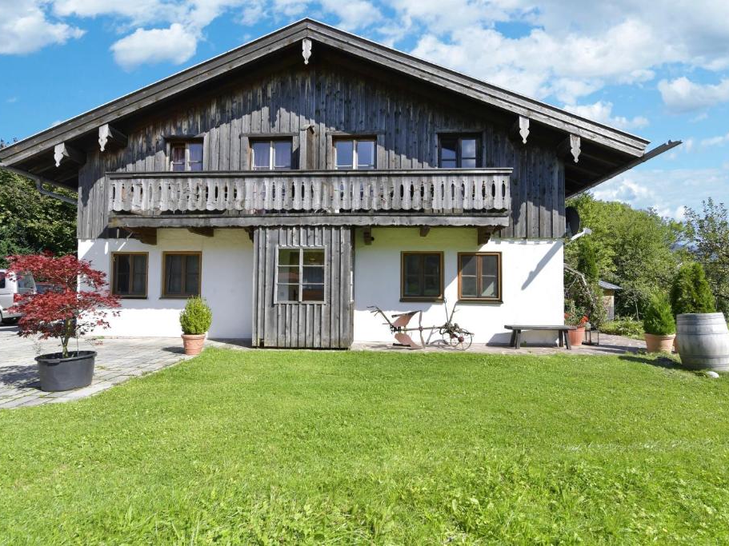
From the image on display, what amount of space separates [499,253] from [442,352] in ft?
11.0

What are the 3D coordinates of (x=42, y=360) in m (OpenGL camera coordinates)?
(-4.71, -1.29, -6.06)

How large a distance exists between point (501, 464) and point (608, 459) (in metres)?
1.04

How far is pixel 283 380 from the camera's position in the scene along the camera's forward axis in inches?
270

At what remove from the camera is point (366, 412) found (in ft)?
17.1

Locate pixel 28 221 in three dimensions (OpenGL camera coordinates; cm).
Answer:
(-1802, 275, -2223)

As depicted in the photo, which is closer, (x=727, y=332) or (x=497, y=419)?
(x=497, y=419)

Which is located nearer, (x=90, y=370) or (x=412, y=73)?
(x=90, y=370)

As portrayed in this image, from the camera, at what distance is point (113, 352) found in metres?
9.25

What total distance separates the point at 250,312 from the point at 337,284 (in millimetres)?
3027

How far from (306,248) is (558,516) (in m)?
8.02

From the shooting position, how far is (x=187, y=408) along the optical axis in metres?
5.30

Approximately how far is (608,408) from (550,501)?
114 inches

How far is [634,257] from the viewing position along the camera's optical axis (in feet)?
101

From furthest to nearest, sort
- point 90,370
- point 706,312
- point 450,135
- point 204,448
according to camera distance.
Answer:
point 450,135
point 706,312
point 90,370
point 204,448

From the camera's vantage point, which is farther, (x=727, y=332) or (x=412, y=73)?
(x=412, y=73)

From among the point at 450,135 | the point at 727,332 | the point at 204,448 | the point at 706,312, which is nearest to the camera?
the point at 204,448

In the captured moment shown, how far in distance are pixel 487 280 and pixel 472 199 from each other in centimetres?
235

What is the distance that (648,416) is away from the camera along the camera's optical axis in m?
5.23

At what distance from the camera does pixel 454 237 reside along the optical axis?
11175mm

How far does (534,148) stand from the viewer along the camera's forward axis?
11197mm

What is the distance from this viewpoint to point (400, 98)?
11.5m

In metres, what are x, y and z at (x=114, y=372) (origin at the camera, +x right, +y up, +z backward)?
(-4.43, -1.76, -7.38)
